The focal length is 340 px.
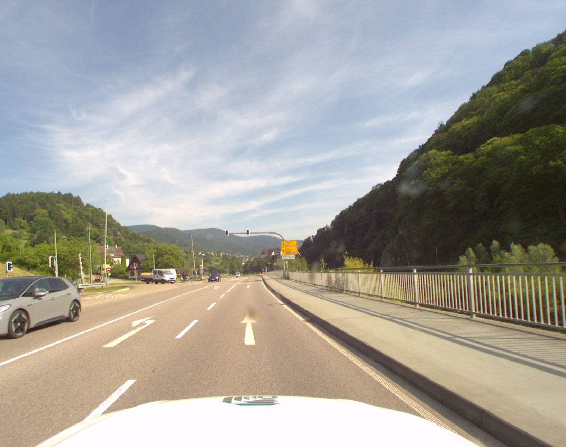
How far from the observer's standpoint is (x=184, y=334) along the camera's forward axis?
7972 mm

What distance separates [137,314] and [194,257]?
5390 cm

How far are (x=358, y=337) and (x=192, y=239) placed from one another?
61.1 m

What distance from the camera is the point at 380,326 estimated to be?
771cm

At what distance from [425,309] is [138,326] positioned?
836 centimetres

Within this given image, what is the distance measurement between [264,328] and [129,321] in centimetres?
486

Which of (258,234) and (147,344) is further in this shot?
(258,234)

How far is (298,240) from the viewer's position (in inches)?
1856

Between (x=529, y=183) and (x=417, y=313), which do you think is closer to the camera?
(x=417, y=313)

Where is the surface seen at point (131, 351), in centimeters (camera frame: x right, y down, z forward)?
(-301, 247, 606)

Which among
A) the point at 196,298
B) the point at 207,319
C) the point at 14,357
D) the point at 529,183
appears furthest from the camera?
the point at 529,183

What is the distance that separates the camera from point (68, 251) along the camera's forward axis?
7325 cm

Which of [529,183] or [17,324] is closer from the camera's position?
[17,324]

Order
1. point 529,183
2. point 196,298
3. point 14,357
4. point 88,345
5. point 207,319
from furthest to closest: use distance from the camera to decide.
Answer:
point 529,183 → point 196,298 → point 207,319 → point 88,345 → point 14,357

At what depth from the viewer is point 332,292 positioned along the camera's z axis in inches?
724

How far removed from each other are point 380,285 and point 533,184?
8530cm

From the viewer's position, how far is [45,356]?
561cm

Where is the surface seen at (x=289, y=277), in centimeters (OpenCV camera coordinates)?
(58, 666, 4123)

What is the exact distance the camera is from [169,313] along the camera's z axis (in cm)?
1225

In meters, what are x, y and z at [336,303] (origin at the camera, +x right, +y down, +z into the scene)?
(1.95, 3.01, 12.67)

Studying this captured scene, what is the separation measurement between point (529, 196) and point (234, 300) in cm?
8804

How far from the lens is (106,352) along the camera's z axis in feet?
19.4

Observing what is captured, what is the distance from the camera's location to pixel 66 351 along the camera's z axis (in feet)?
19.6
